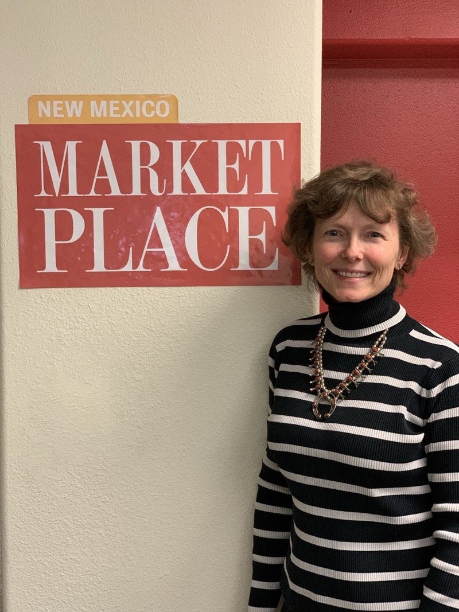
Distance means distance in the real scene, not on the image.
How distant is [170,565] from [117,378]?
471mm

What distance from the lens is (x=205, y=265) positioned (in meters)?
1.42

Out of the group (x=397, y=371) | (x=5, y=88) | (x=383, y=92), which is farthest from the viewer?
(x=383, y=92)

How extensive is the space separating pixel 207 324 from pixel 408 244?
494 mm

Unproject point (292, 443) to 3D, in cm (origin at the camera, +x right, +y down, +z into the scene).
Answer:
(13, 28, 123)

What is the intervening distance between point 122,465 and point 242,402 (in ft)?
1.07

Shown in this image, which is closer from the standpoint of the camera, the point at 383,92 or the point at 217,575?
the point at 217,575

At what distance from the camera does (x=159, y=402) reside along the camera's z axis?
145 centimetres

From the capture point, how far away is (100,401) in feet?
4.75

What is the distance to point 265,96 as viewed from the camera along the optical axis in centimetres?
139

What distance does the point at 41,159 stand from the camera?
1.41 meters

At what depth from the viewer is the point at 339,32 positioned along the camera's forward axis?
1717 mm

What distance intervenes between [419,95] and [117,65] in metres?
0.92

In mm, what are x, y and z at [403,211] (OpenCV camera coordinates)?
(357, -194, 1233)

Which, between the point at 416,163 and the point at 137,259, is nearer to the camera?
the point at 137,259

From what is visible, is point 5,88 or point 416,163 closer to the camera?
point 5,88

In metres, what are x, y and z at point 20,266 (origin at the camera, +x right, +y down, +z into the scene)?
(-0.49, -0.09, 1.42)

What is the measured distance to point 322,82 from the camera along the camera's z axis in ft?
5.91

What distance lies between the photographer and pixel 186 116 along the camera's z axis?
1396mm

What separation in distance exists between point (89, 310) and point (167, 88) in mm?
547

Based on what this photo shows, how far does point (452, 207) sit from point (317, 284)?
2.18 feet

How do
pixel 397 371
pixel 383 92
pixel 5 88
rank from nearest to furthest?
pixel 397 371 < pixel 5 88 < pixel 383 92

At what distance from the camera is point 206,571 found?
1465 mm
